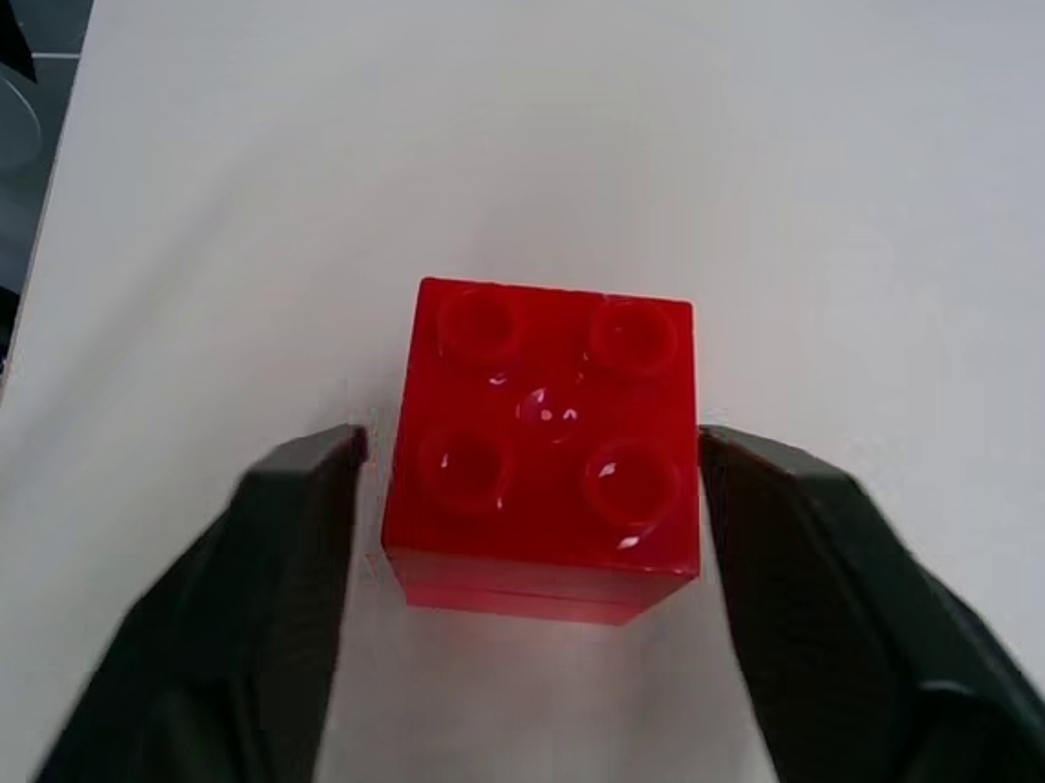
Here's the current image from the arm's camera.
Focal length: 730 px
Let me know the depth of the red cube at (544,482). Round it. It's about 8 cm away.
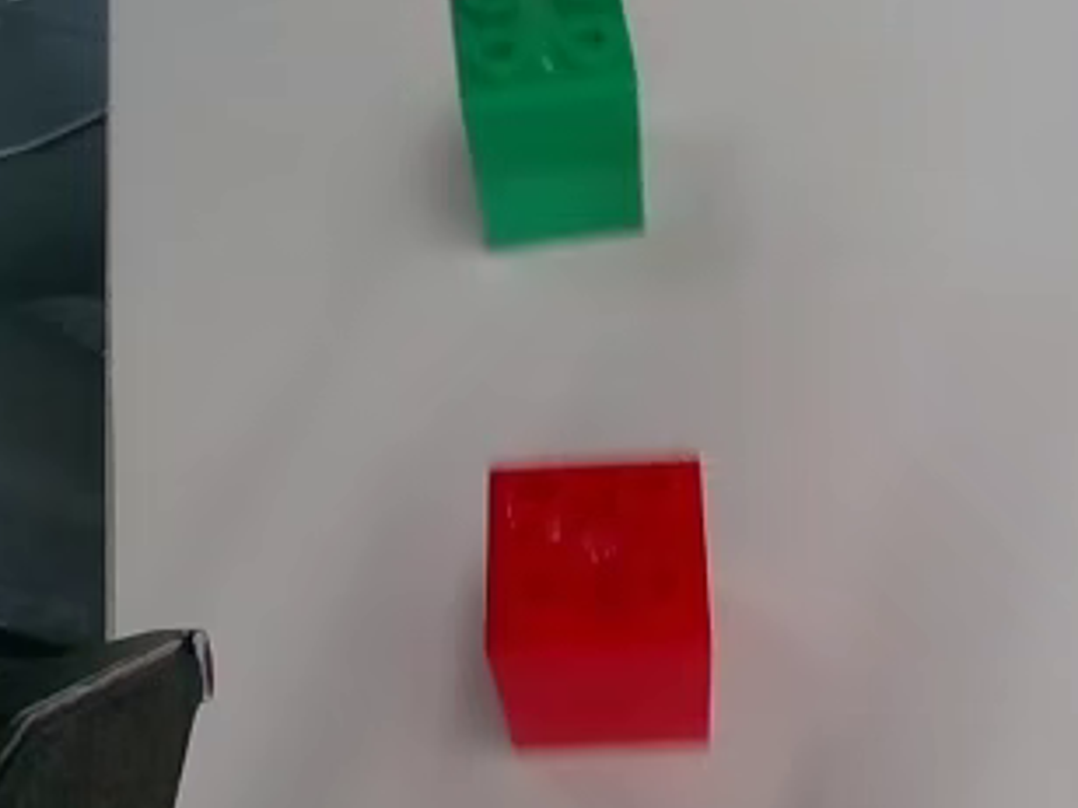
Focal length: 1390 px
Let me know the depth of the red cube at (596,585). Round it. It's about 19 cm away.
